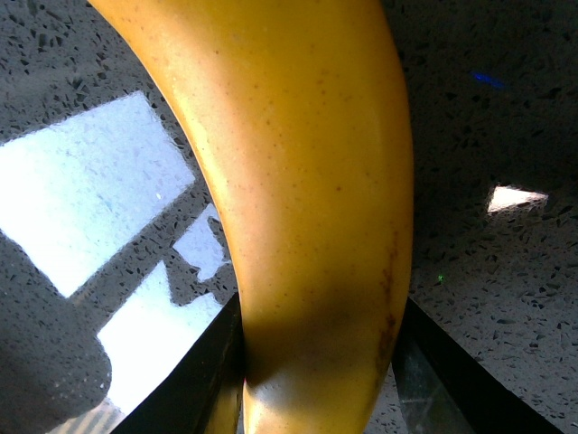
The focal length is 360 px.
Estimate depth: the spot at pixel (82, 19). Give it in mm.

91 mm

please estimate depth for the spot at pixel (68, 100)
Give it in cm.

10.5 cm

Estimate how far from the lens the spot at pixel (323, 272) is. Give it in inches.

2.9 in

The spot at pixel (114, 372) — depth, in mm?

177 mm

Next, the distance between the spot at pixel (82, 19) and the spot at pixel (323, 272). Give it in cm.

8.8 cm

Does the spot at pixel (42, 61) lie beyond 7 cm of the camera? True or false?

True

